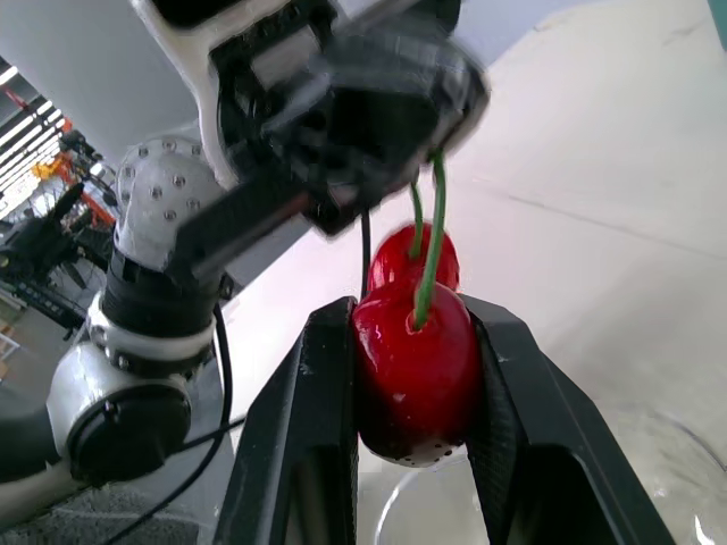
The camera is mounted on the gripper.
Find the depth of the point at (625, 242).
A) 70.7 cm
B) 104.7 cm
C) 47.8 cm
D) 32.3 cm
D
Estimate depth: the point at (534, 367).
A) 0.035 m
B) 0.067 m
B
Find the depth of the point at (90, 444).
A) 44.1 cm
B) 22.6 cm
B
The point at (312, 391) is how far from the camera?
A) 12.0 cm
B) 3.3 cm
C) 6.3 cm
C
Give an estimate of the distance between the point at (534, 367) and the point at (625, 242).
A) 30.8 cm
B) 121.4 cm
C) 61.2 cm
A
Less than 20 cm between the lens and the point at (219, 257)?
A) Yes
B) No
A
